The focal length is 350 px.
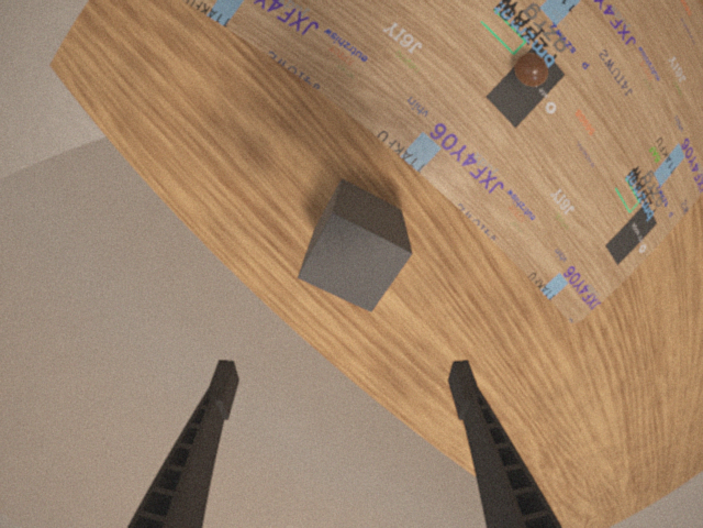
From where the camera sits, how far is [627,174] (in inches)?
10.21

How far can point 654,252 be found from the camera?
296mm

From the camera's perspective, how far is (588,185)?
0.269 m

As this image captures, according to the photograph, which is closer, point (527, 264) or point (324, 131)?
point (324, 131)

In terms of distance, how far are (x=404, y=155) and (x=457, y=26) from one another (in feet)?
0.373

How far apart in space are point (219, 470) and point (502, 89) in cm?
51.2

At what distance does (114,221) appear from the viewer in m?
0.452

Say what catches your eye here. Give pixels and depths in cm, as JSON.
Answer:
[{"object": "block", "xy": [356, 246], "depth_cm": 22.2}, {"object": "ball", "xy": [531, 69], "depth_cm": 20.7}]

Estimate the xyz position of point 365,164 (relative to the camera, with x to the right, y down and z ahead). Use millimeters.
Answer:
(11, -80, 276)

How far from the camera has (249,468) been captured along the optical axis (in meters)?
0.414

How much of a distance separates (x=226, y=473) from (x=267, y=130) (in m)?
0.405

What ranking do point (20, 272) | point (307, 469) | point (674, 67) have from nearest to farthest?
point (674, 67)
point (20, 272)
point (307, 469)

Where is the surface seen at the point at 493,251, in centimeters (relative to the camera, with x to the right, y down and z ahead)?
(13.2, -1.2, 30.8)

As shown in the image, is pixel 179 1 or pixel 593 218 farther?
pixel 593 218

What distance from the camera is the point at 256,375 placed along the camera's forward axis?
53.8 centimetres

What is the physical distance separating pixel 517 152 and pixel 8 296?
0.532 metres

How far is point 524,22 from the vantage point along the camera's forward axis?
0.684ft

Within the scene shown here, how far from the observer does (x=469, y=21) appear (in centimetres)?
21.4
